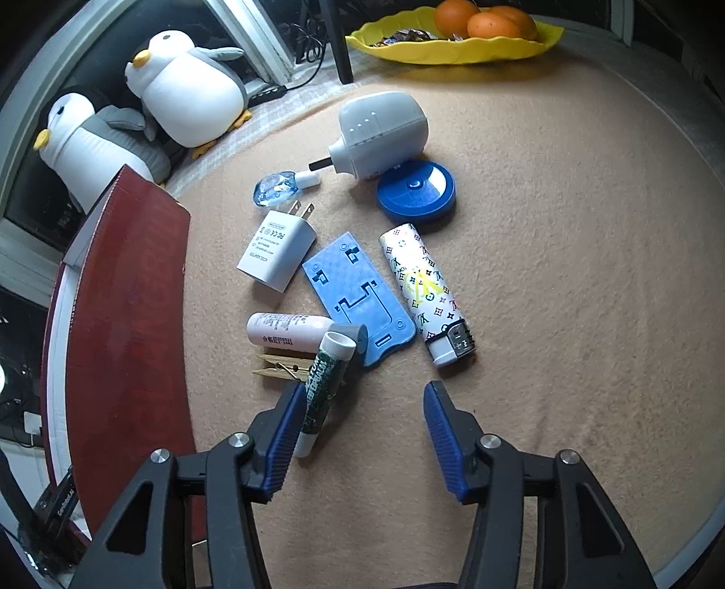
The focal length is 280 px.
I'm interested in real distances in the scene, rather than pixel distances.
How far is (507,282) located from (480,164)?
0.305 feet

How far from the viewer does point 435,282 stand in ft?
0.462

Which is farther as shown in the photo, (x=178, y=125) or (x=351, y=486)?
(x=178, y=125)

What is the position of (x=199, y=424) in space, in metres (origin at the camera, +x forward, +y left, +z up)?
(0.170, 0.123, -0.081)

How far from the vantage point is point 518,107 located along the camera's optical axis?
17.3 centimetres

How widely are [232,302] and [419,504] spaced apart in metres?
0.181

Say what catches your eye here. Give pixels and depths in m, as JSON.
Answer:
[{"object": "pink tube", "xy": [285, 333], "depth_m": 0.147}, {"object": "green lip-balm tube", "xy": [324, 389], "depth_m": 0.126}, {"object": "blue round lid", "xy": [415, 190], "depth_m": 0.159}, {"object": "clothespin", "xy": [281, 367], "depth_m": 0.153}, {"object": "blue phone stand", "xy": [357, 295], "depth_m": 0.157}, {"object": "white charger plug", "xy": [278, 252], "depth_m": 0.163}]

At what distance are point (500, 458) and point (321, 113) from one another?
0.320 meters

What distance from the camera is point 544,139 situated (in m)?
0.157

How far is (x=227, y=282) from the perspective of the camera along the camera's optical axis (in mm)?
199

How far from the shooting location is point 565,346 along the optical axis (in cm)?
12.0

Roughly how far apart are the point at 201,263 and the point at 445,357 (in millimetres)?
216

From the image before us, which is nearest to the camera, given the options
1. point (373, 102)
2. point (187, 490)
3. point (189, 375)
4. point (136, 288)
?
point (187, 490)

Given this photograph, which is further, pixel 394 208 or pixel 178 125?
pixel 178 125

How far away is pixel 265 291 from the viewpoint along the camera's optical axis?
18.5 cm

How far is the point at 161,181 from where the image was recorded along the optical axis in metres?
0.313

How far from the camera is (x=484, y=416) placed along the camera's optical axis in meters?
0.124

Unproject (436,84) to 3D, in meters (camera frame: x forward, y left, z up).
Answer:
(0.208, -0.075, 0.237)
